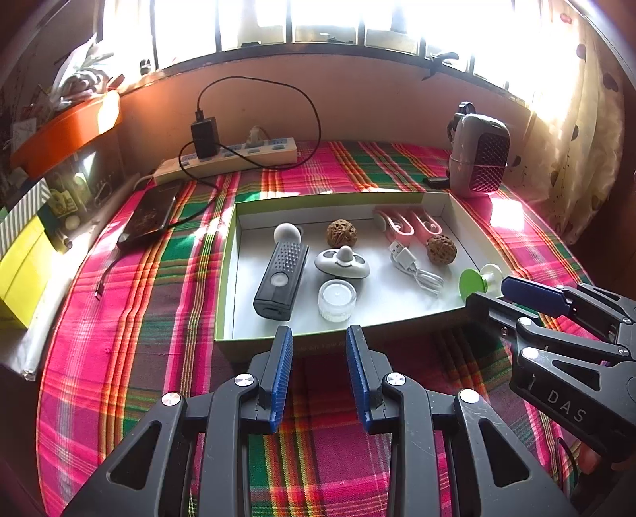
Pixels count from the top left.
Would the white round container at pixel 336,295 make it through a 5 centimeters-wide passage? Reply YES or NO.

YES

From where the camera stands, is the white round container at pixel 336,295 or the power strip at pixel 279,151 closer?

the white round container

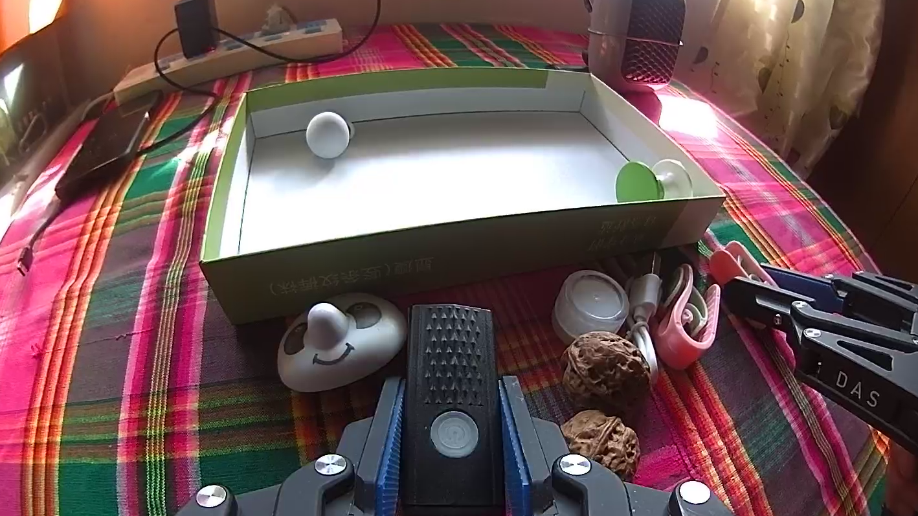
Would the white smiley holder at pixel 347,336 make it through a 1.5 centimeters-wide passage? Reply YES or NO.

NO

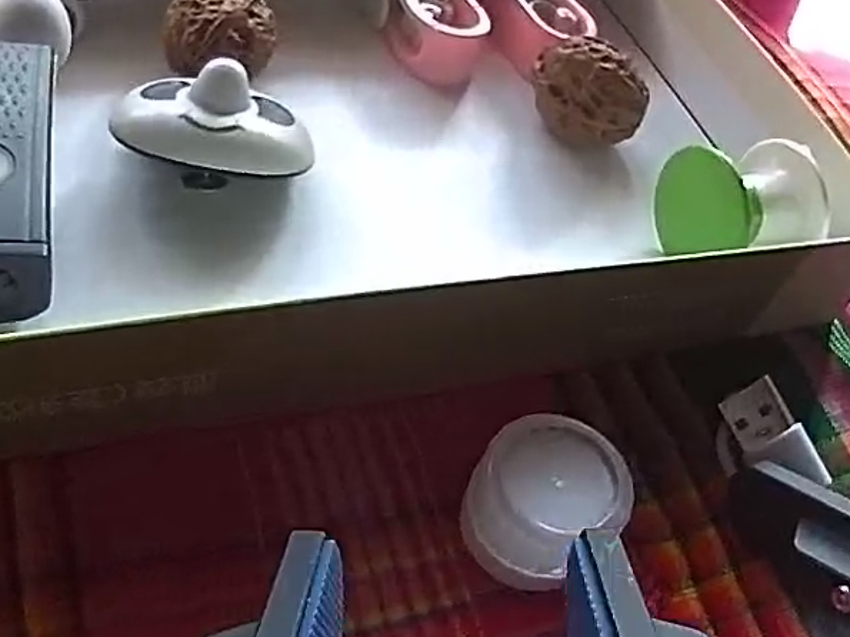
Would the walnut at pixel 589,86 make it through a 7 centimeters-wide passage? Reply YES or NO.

YES

